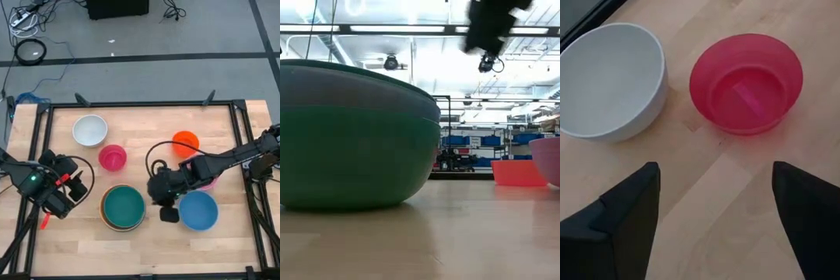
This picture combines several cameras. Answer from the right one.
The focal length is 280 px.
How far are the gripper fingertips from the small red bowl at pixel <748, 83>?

approximately 250 mm

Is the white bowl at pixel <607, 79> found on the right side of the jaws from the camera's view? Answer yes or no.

no

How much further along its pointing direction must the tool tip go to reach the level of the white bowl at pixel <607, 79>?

approximately 287 mm

